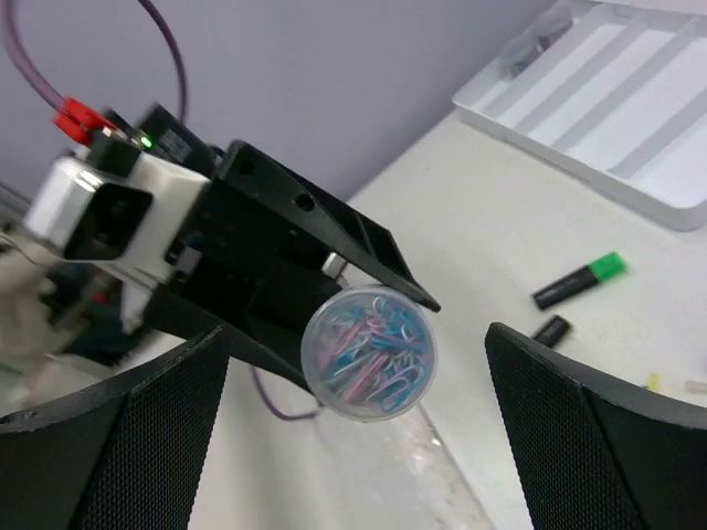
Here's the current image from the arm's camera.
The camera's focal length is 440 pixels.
For this image, determine the depth of point (642, 494). [cm]
6.7cm
Which one is closer to the lens, point (252, 48) or point (203, 382), in this image?
point (203, 382)
what is distance between point (101, 130) and point (203, 382)
[cm]
13.3cm
Compare the depth of point (421, 181) and point (567, 287). Which is farther?
point (421, 181)
In the actual world, point (567, 287) is how far from point (642, 494) in cm?
47.3cm
